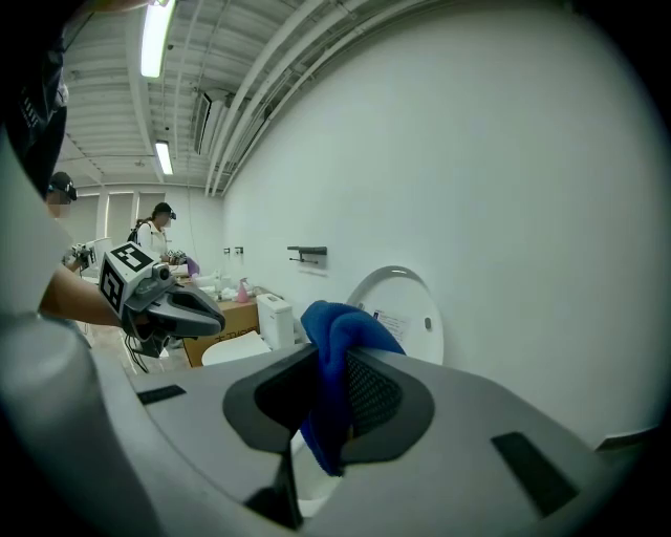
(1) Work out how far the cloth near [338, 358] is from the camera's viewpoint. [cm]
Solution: 9.6 cm.
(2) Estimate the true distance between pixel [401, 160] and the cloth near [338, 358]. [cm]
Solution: 75.8 cm.
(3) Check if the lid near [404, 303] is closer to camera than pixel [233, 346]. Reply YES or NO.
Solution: YES.
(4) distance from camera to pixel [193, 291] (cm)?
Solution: 19.5 cm.
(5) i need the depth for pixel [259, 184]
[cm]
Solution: 162.9 cm.
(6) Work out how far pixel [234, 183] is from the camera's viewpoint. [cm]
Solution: 259.5 cm.
